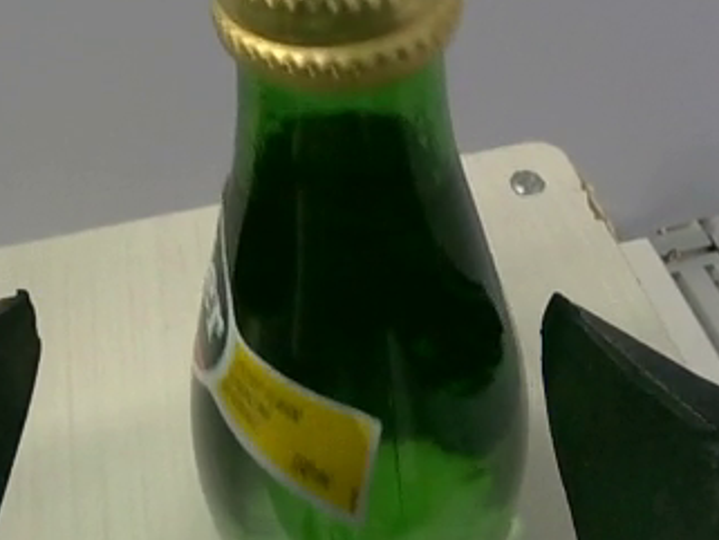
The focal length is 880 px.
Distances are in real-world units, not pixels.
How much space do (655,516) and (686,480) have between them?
11mm

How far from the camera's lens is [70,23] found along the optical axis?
466mm

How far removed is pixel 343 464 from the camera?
0.139 m

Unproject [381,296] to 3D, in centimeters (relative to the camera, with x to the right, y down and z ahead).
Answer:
(0.3, 0.4, 12.4)

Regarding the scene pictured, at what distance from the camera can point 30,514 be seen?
0.804 feet

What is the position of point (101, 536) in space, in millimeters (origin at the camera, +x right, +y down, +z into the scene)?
(-70, 72, 241)

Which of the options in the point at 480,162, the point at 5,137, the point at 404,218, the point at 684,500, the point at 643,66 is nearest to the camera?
the point at 684,500

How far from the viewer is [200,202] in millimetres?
590

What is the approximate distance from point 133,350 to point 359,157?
0.613ft

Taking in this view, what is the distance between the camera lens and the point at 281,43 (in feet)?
0.309

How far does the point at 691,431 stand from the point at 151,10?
43.7 cm

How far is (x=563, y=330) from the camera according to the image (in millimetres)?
138

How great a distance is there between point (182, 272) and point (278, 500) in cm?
15.7

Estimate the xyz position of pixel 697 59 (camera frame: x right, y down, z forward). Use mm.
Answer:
(230, -144, 603)

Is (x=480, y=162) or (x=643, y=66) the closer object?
(x=480, y=162)

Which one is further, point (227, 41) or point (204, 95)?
point (204, 95)

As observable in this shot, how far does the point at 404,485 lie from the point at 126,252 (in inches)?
7.24

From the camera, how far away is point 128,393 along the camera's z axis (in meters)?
0.267

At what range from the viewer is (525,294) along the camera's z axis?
287 millimetres

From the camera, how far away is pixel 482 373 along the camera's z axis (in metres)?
0.146

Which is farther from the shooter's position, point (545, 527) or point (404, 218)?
point (545, 527)

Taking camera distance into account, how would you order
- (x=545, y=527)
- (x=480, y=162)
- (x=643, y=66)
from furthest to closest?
1. (x=643, y=66)
2. (x=480, y=162)
3. (x=545, y=527)

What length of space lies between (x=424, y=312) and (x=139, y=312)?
0.176 meters
